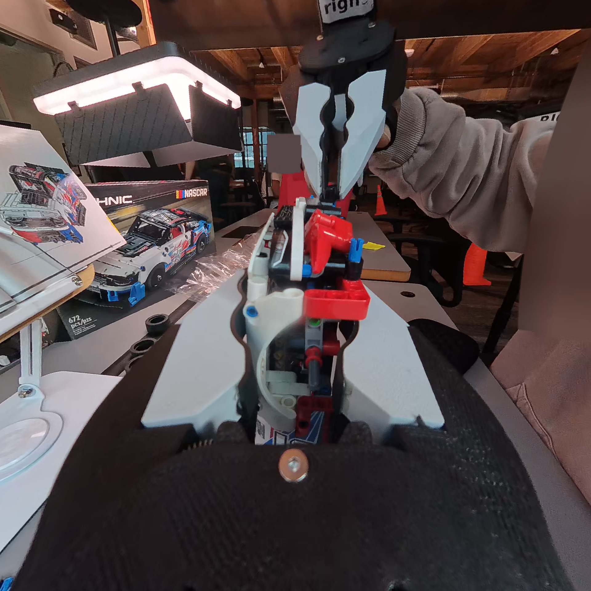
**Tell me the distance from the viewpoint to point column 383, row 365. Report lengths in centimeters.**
The depth is 7.7cm.

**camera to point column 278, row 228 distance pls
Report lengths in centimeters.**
Maybe 11.0cm.

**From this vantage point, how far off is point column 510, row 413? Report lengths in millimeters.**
About 331mm.

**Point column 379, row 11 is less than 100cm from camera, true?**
Nope

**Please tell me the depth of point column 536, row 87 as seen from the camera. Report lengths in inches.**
189.9in from the camera.

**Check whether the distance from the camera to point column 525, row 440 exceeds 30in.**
Nope

